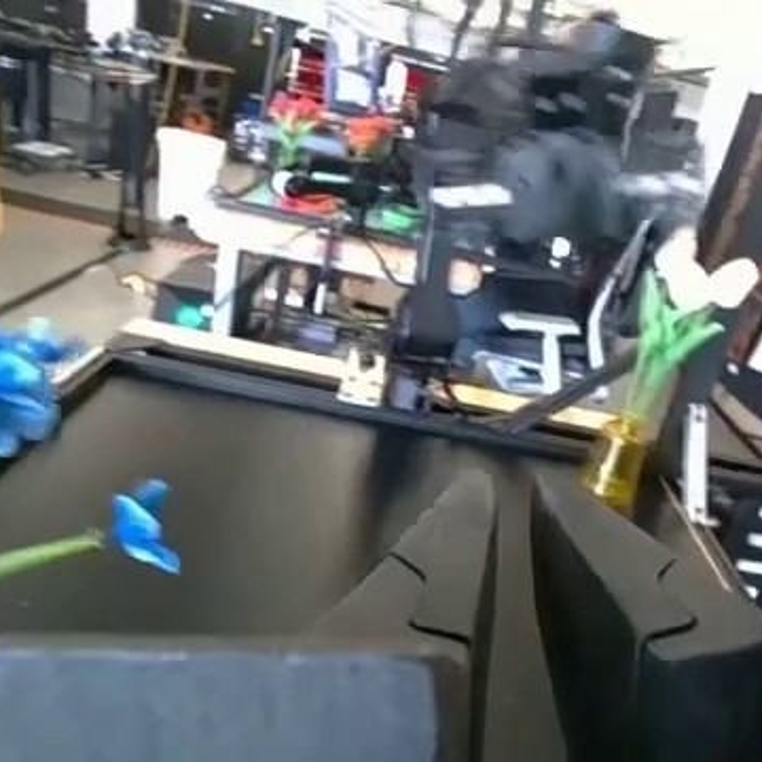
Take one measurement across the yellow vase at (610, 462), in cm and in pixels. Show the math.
True span ≈ 6.1 cm
Edge pixels: (588, 458), (640, 469)
Span in the image = √((640 − 588)² + (469 − 458)²) = 53 px
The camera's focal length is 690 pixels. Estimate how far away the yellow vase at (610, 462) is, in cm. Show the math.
Distance = focal length × true span / span in the image = 690 × 6.1 / 53 = 79.4 cm
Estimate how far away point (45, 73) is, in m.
4.75
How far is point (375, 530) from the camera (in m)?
0.67
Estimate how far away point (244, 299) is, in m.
2.08
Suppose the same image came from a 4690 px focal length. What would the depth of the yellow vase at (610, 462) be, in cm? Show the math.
Distance = focal length × true span / span in the image = 4690 × 6.1 / 53 = 539.8 cm
